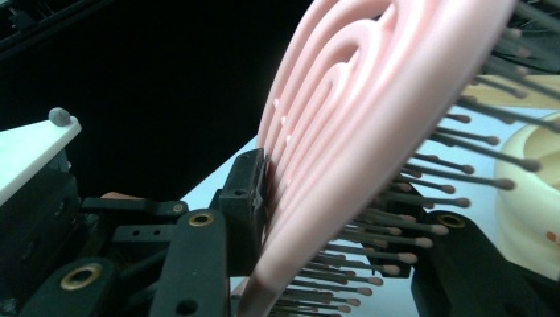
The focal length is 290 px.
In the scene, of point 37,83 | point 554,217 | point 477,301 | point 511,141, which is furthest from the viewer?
point 37,83

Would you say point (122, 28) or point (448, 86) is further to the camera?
point (122, 28)

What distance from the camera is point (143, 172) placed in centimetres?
103.2

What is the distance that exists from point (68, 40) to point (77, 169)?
39.1cm

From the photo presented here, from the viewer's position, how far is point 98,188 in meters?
0.966

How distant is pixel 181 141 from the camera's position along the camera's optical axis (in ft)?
3.555

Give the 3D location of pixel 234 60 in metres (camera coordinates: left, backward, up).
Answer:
(0.178, -1.133, 0.387)

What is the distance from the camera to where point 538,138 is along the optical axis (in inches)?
6.88

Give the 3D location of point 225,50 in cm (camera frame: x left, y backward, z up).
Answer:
(20.7, -109.5, 41.0)

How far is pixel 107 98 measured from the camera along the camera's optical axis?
90.4 centimetres

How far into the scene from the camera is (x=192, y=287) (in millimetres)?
51

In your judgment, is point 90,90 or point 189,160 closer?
point 90,90

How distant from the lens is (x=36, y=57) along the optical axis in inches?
30.74

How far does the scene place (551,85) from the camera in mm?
341

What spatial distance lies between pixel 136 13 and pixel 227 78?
0.372 m

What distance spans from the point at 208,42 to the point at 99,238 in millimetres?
1033

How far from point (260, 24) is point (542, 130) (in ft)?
3.784
